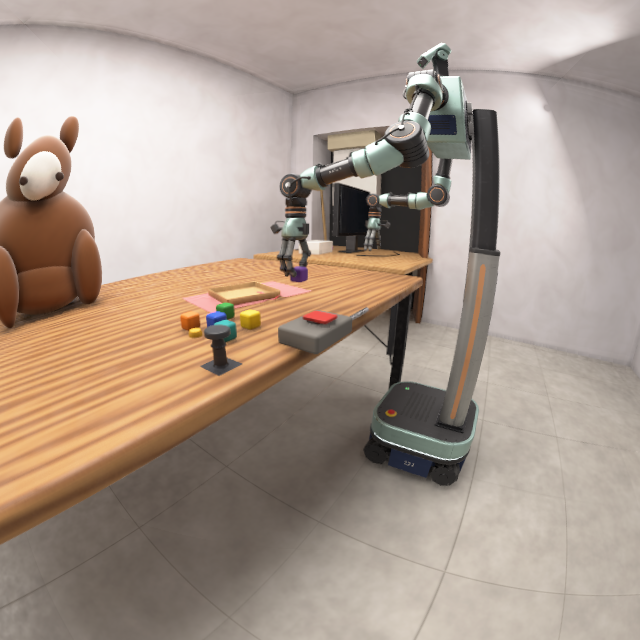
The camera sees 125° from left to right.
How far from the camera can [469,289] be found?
2.996 ft

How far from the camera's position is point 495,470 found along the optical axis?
42.79 inches

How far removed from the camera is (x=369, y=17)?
4.760ft

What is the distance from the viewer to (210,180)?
8.396 feet

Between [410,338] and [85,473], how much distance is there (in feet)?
8.839

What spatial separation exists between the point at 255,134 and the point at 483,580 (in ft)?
13.114

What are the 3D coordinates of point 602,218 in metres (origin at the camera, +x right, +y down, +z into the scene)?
(2.732, -0.982, 1.761)

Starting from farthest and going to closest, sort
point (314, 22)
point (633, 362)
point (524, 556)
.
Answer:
point (633, 362) > point (314, 22) > point (524, 556)

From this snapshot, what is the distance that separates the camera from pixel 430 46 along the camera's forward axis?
174.9cm

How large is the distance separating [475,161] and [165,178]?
8.003 ft

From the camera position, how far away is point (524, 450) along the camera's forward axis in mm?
1174

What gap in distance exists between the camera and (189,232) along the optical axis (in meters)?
2.516

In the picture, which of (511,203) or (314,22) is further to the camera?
(511,203)

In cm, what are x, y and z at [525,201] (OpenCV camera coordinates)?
(199.9, -115.3, 219.6)

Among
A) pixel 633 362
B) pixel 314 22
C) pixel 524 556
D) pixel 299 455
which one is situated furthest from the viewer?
pixel 633 362

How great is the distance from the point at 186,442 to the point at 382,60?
3.696 metres

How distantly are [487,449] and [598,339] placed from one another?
2.227 meters

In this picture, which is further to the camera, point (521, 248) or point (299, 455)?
point (521, 248)

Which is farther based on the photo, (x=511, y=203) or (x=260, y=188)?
(x=260, y=188)

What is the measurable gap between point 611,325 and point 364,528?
3.090 metres

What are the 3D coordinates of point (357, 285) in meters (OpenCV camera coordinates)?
(0.157, -0.145, 1.216)

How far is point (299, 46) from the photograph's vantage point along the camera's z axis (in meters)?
1.964

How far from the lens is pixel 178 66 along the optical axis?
1.790 meters
